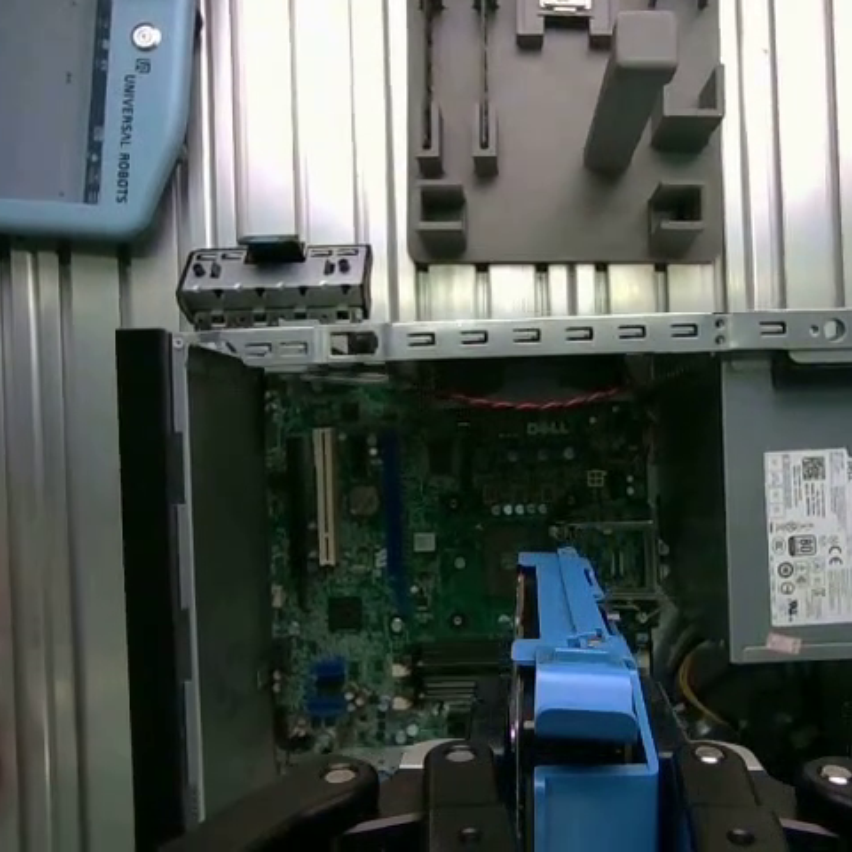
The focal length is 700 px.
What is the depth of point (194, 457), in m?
0.307
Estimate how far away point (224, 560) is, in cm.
34.7
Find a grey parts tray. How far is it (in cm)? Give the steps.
Location: (565, 119)
Edges: (410, 131), (717, 131)
Apparent size = 717 - 410 = 307 px
True size ~ 19.4 cm
Distance from the camera = focal length * true size / apparent size = 700 * 19.4 / 307 = 44.2 cm
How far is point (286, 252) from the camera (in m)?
0.336
